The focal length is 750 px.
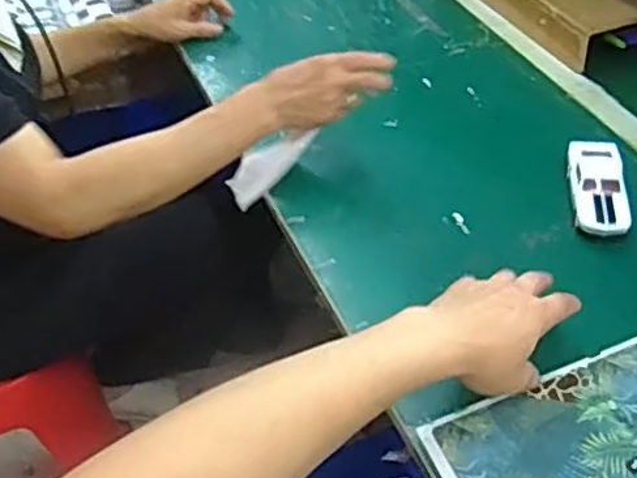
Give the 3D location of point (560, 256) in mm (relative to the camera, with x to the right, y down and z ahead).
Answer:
(235, 17, 704)

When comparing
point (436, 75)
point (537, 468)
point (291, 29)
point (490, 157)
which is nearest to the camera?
point (537, 468)

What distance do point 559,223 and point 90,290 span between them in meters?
0.625

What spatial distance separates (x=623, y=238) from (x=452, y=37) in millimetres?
452

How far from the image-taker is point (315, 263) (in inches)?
29.14

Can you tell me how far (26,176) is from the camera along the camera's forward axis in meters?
0.732

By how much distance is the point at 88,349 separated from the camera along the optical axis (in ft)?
3.519

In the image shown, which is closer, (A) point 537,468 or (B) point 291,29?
(A) point 537,468

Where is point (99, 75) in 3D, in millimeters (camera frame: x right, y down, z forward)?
(-371, -283, 1410)

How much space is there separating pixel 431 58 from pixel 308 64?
288 mm

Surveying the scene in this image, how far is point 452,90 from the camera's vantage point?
3.106 ft

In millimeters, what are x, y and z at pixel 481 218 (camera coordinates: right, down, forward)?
(169, -21, 764)

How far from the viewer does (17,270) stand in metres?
0.970

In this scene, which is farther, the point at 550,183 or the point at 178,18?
the point at 178,18

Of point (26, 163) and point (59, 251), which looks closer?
point (26, 163)

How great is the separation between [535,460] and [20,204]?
0.510m

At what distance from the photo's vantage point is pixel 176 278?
106.4cm

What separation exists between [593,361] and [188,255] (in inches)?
23.85

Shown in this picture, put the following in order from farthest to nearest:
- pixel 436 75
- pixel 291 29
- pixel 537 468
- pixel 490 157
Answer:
pixel 291 29 > pixel 436 75 > pixel 490 157 > pixel 537 468

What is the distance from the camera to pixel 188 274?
1.063 metres

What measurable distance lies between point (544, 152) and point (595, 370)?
0.305 metres

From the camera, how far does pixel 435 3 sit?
1136 mm

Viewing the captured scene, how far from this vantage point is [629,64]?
97.2 centimetres
